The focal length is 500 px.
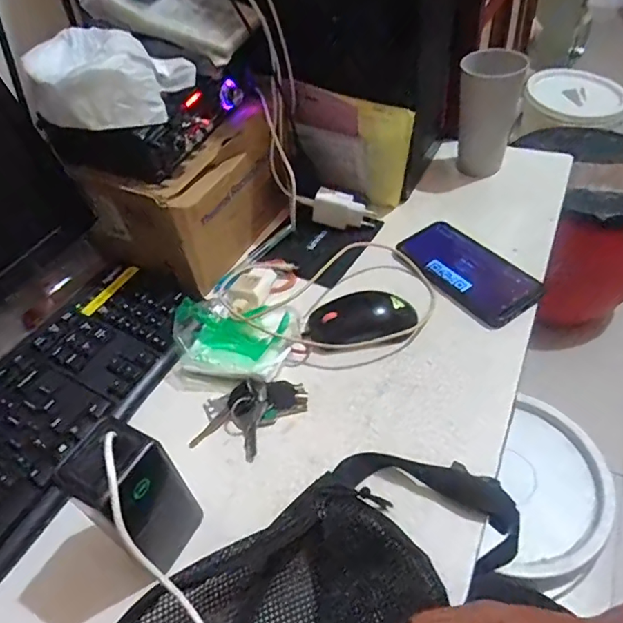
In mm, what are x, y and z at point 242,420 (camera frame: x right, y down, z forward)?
(-65, 102, 470)

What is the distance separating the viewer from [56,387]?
1.596ft

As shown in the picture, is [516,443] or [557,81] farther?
[557,81]

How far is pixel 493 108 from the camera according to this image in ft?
2.103

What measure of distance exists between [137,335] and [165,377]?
0.185 feet

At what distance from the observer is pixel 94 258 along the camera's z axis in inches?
24.05

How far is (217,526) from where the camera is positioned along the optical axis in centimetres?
41.2

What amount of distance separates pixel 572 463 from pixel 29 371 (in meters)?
0.794

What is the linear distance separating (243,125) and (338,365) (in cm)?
29.8

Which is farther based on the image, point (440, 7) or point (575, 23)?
point (575, 23)

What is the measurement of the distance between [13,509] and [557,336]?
1.380 metres

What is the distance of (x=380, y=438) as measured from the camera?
1.471 ft

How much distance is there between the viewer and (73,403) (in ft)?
1.569

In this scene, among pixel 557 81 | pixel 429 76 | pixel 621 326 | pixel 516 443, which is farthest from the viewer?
pixel 557 81

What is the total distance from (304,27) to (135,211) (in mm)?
364

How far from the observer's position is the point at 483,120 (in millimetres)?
661

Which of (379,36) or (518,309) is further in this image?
(379,36)

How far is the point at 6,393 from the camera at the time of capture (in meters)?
0.479

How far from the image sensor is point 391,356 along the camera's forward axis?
1.668ft

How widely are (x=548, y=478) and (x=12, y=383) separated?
75.8 centimetres

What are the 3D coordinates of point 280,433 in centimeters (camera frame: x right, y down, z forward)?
(-2.9, 11.3, 46.6)

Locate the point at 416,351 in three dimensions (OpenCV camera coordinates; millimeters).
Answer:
(106, 40, 510)

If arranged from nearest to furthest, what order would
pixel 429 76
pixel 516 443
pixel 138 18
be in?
pixel 138 18, pixel 429 76, pixel 516 443
